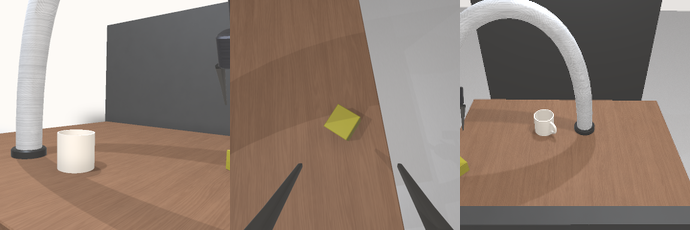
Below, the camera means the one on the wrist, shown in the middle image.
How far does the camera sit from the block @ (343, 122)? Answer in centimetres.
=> Close to 23.3cm.
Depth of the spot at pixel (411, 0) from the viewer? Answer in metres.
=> Around 1.406m.
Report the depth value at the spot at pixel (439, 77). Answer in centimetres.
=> 119.2cm from the camera.
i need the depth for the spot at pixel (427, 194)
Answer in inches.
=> About 39.8in.
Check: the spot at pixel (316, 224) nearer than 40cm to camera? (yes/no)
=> yes
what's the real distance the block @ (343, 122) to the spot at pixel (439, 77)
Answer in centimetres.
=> It comes to 133.0cm.
